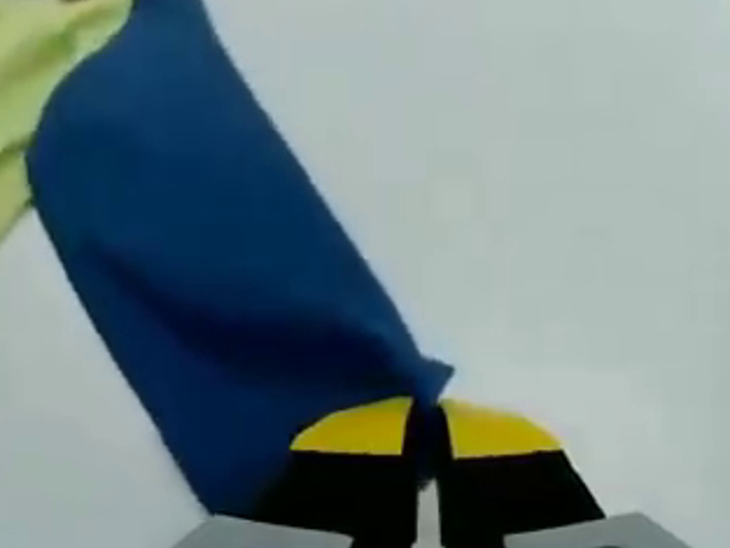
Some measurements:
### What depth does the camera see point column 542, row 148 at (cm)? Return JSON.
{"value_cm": 23.6}

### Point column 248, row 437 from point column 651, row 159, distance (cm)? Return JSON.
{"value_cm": 23.8}

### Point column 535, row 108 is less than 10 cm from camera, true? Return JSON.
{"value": false}

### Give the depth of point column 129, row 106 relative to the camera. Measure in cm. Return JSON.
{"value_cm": 24.2}

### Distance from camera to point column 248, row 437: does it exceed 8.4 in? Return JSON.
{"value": false}

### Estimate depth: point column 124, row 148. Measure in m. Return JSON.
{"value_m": 0.225}

